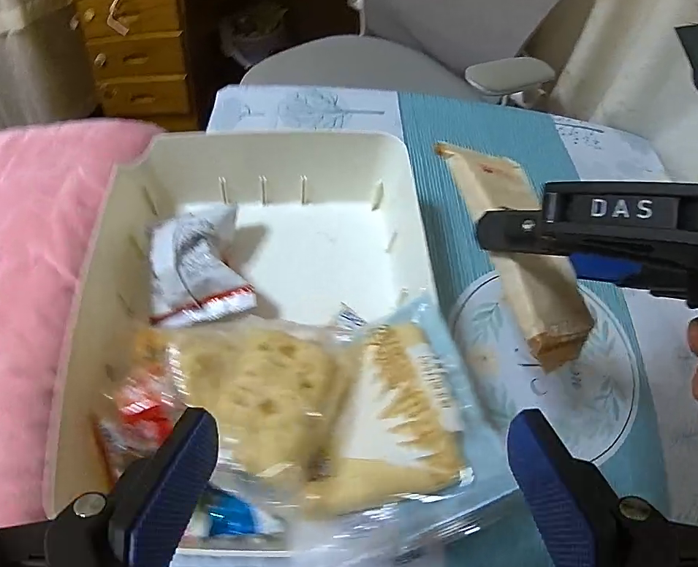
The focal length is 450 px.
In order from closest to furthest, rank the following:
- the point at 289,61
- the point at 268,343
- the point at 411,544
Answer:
the point at 411,544
the point at 268,343
the point at 289,61

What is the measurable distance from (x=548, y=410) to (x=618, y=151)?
431 millimetres

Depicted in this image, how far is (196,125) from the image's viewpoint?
1.358m

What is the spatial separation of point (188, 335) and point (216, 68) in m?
1.421

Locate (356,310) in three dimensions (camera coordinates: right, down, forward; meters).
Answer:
(0.006, 0.023, 0.370)

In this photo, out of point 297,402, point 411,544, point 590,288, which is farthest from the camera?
point 590,288

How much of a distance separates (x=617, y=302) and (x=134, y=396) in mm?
442

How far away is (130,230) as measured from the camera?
35.1cm

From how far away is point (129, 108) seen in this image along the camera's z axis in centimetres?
127.0

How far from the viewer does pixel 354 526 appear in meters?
0.201

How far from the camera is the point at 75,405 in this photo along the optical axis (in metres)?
0.239

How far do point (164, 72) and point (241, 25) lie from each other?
0.390m

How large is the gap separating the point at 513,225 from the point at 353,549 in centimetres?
17.1

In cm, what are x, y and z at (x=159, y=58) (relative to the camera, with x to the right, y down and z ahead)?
(-55.6, -66.5, 112.1)

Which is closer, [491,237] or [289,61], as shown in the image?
[491,237]

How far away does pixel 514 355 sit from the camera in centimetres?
36.5

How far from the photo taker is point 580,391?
35.2 cm

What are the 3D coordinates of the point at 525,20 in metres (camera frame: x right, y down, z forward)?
(0.319, -0.485, 0.675)

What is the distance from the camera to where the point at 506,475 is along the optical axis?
20.0 cm

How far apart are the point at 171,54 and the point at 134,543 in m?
1.357

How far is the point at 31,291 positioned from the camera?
18.75 inches

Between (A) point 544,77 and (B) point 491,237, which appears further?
(A) point 544,77

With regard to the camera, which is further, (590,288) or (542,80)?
(542,80)
